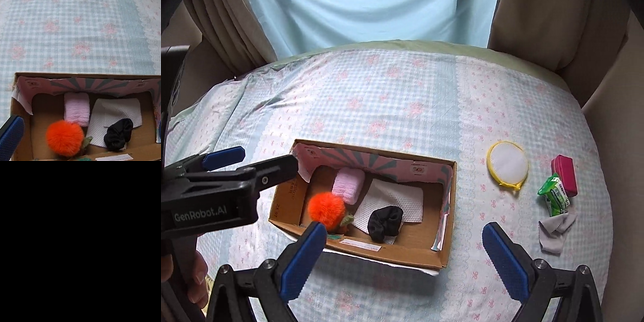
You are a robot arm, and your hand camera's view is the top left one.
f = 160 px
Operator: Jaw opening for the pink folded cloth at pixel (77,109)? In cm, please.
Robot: 5.3 cm
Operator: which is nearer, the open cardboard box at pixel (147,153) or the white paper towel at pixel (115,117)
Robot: the open cardboard box
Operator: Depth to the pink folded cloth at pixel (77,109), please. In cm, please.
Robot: 31.8 cm
